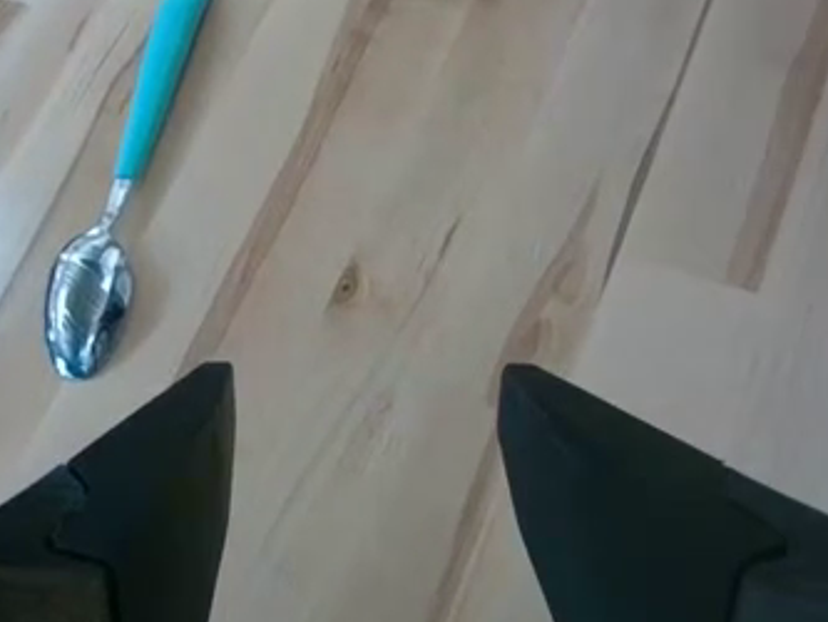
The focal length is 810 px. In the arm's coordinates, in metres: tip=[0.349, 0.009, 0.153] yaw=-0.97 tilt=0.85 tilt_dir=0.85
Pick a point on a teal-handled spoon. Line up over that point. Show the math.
Teal-handled spoon: pixel (150, 105)
Spot straight below the gripper: (474, 547)
Gap right in the image ~ -0.118 m
Gap up in the image ~ 0.183 m
Image right, in the arm's axes = (cos(yaw), sin(yaw)) = (cos(-0.97), sin(-0.97)) = (0.565, -0.825)
Image up, in the arm's axes = (-sin(yaw), cos(yaw)) = (0.825, 0.565)
Move = gap right * image right + gap up * image up = -0.118 * (0.565, -0.825) + 0.183 * (0.825, 0.565) = (0.084, 0.201) m
Goal = tip + move = (0.349, 0.009) + (0.084, 0.201) = (0.433, 0.210) m
Distance to move = sqrt(0.084**2 + 0.201**2) = 0.218 m
Lined up before the move (within 0.02 m)? 0.218 >= 0.02, so no
